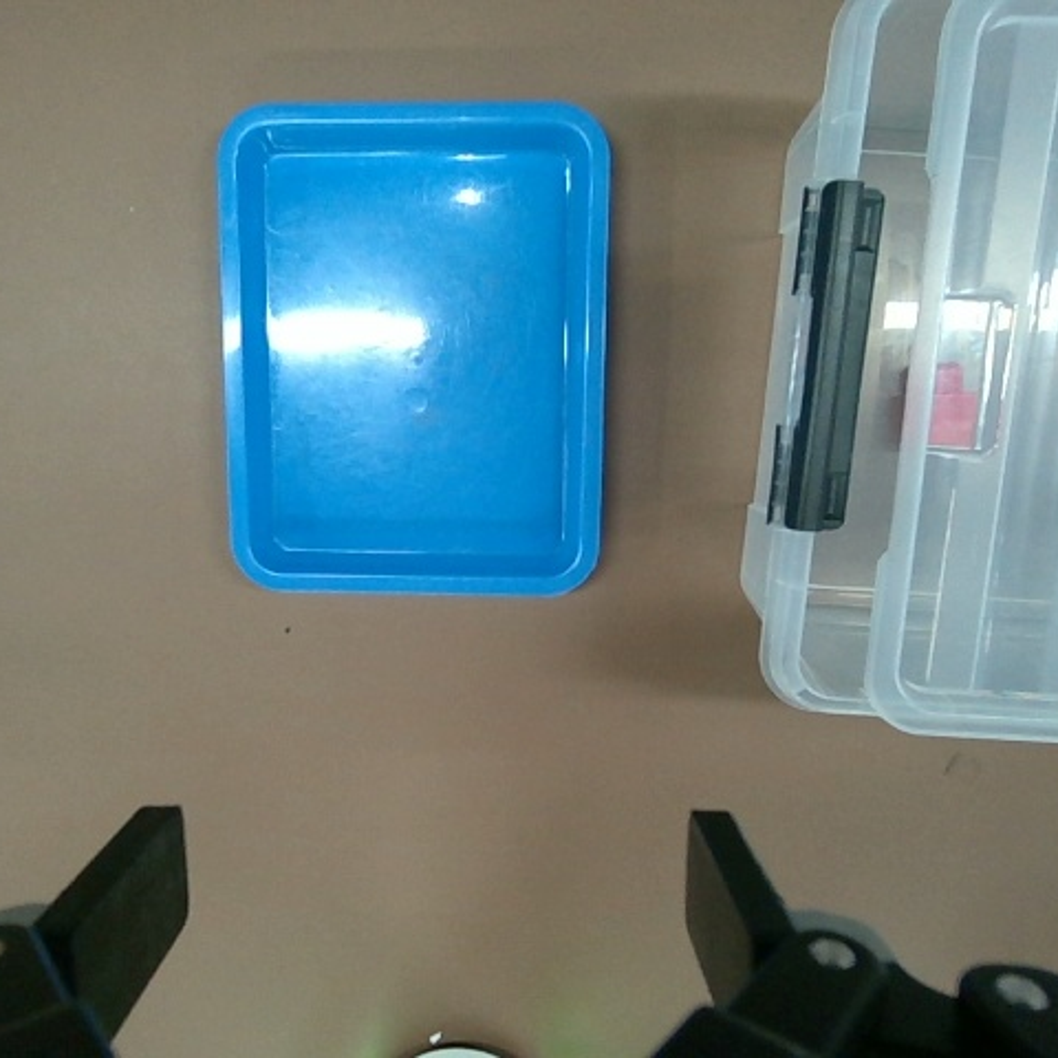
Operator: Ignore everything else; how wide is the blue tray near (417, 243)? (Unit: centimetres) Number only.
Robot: 26.1
